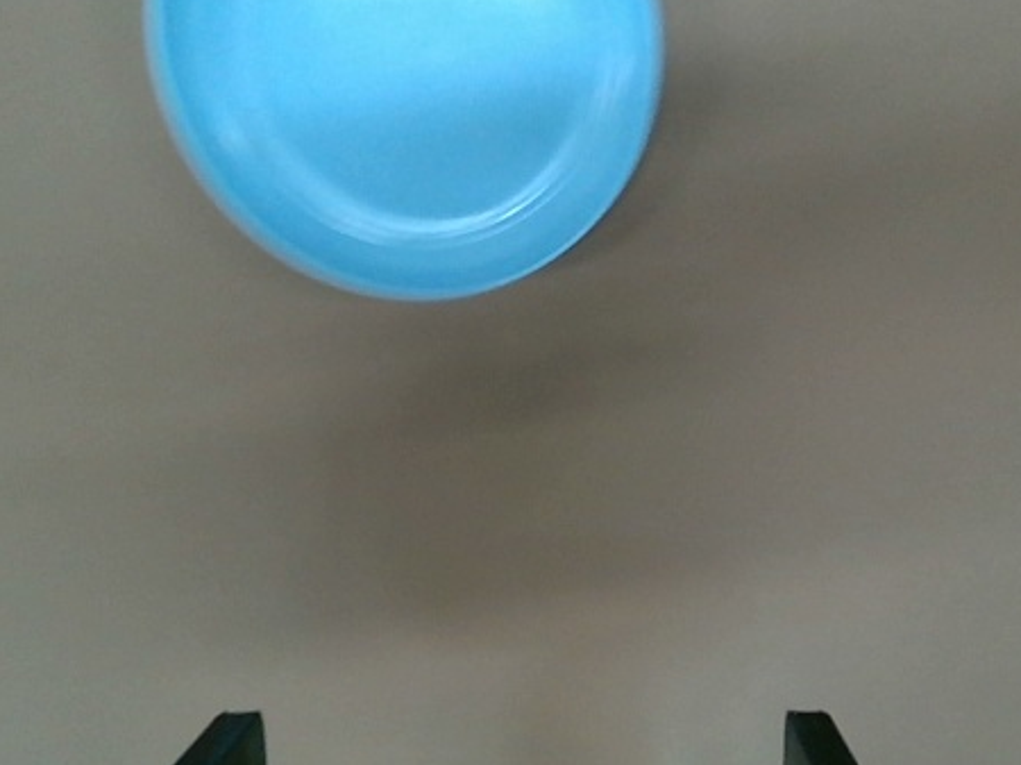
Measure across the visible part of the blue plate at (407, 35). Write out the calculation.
Actual span ~ 20.0 cm
Edges: (153, 71), (661, 71)
Span in pixels = 661 - 153 = 508 px
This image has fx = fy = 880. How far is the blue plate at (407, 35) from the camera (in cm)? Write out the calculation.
Distance = focal length * actual span / span in pixels = 880 * 20.0 / 508 = 34.6 cm
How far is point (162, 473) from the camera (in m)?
0.452
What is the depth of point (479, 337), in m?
0.428
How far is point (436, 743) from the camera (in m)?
0.551
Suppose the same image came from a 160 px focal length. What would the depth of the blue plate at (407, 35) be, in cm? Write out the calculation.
Distance = focal length * actual span / span in pixels = 160 * 20.0 / 508 = 6.3 cm
